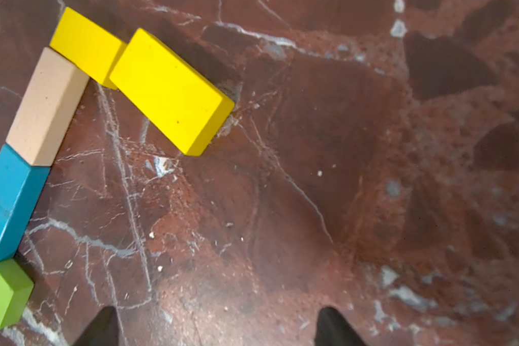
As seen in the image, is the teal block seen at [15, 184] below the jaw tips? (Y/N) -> N
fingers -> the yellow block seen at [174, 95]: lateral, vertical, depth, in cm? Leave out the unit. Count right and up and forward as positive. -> [-2.1, 2.7, 8.6]
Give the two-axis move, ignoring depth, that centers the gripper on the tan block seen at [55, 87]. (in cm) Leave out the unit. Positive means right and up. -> [-9.3, 1.8]
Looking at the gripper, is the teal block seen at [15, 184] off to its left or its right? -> left
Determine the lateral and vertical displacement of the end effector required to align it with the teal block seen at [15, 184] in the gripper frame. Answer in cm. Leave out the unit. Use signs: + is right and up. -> [-11.8, -3.1]
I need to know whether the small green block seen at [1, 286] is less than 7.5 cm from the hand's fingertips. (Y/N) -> N
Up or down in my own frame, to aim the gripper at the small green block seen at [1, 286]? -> down
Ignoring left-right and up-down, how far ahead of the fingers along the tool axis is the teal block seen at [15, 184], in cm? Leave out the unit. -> 10.0
